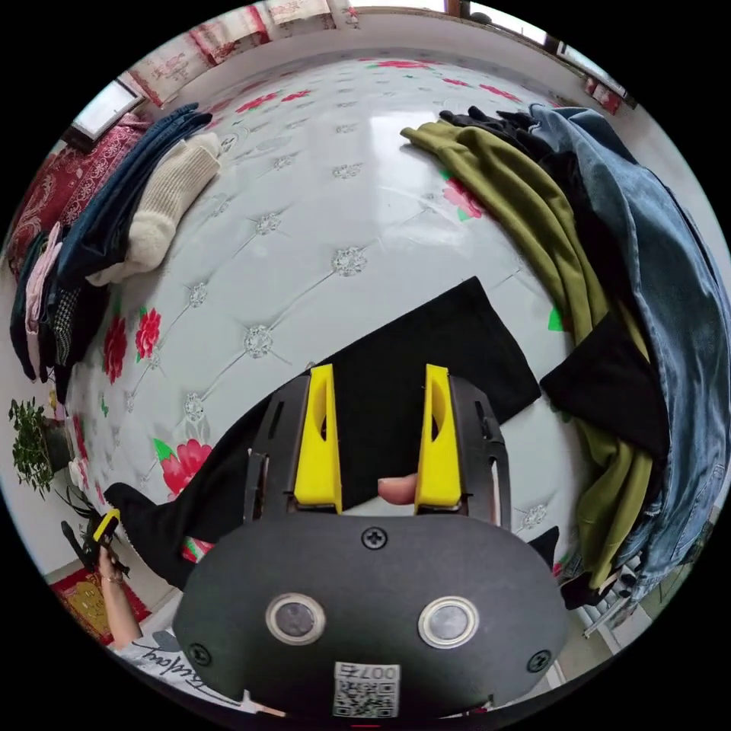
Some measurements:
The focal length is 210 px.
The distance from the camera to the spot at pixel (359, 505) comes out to 7 inches.
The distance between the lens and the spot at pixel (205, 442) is 8 inches.
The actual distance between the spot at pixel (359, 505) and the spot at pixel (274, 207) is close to 14 inches.
